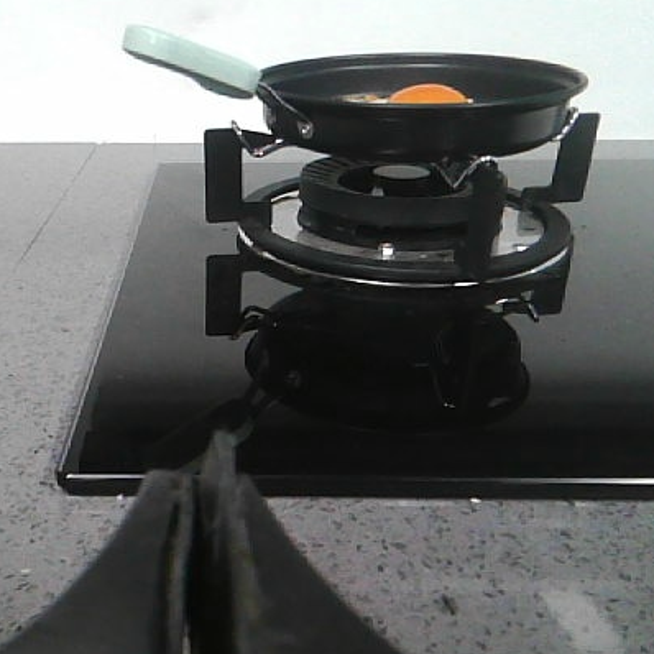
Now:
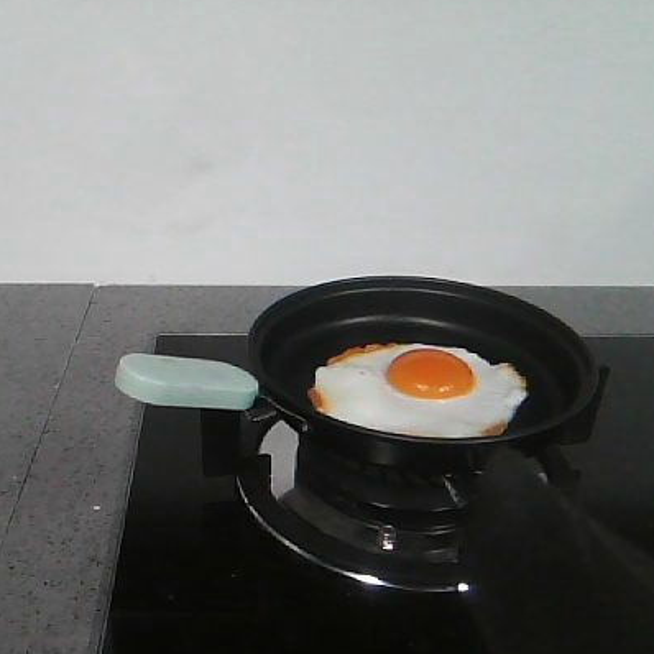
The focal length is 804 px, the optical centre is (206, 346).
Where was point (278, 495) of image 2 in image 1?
[280, 234]
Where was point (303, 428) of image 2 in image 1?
[306, 131]
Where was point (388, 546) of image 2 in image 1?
[388, 257]
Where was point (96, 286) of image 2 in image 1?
[98, 143]
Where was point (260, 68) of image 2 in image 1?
out of view
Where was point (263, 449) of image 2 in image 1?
[265, 209]
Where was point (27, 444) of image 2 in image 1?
[33, 225]
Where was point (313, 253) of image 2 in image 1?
hidden
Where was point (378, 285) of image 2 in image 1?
[376, 64]
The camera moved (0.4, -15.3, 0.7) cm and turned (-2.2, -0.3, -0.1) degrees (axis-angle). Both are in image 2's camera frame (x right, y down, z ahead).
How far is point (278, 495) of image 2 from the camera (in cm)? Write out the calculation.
In image 1: (280, 234)
Lens distortion: small
With the camera's turn undone = (280, 234) rotated by (2.2, 0.3, 0.1) degrees = (285, 202)
Shift in y = 202 - 495 = -293 px
Pixels from centre = 202 - 346 = -144 px
Depth = (focal length * move down - pixels from centre * move ahead) / shift = (804 * (-15.3) - (-144) * 0.7) / (-293) = (-12301.2 - (-100.8)) / (-293) = -12200.4 / (-293) = 41.6 cm
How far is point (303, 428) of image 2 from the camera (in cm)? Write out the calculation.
In image 1: (306, 131)
Lens distortion: small
With the camera's turn undone = (306, 131) rotated by (2.2, 0.3, 0.1) degrees = (312, 98)
Shift in y = 98 - 428 = -330 px
Pixels from centre = 98 - 346 = -248 px
Depth = (focal length * move down - pixels from centre * move ahead) / shift = (804 * (-15.3) - (-248) * 0.7) / (-330) = (-12301.2 - (-173.6)) / (-330) = -12127.6 / (-330) = 36.8 cm
